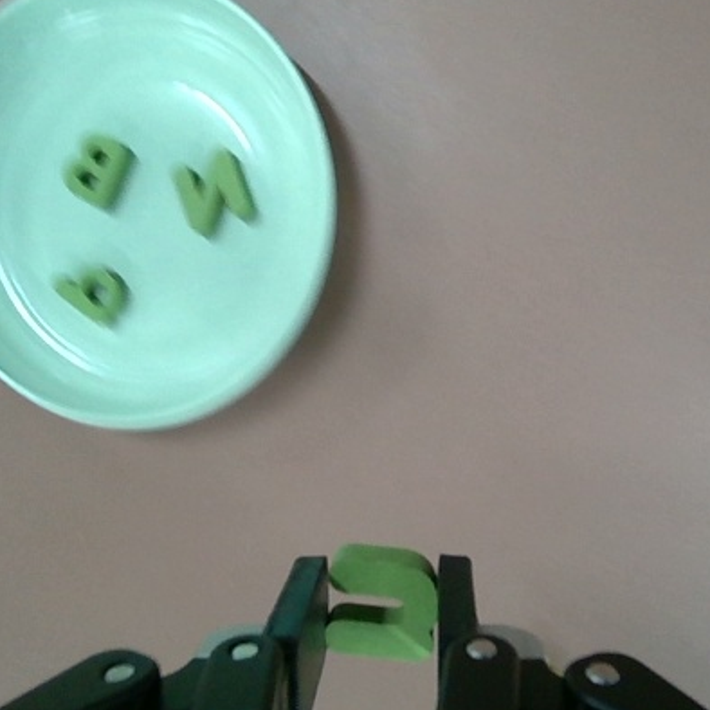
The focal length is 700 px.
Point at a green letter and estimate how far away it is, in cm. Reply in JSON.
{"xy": [204, 197], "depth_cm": 31.3}
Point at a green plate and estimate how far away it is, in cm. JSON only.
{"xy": [136, 54], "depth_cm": 31.6}
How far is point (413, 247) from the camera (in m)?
0.312
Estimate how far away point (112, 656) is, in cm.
11.1
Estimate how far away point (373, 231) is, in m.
0.314
